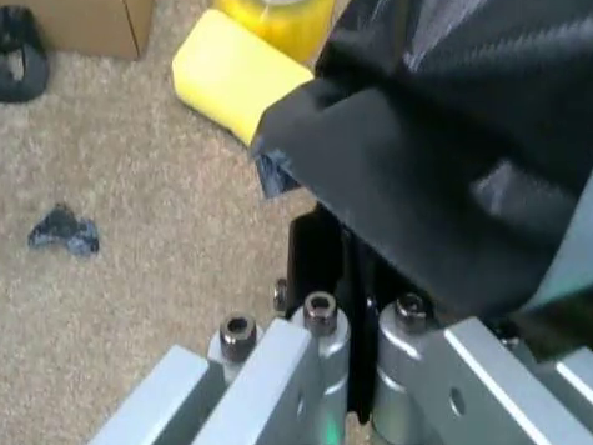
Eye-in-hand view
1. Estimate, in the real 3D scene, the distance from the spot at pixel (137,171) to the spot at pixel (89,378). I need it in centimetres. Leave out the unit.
12.3
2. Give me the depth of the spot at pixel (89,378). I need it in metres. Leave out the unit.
0.281
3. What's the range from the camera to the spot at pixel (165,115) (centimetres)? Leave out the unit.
35.4
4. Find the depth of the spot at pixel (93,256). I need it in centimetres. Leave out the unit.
30.6
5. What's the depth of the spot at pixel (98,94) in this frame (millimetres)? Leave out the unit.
348
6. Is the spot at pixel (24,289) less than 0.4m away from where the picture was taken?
Yes.
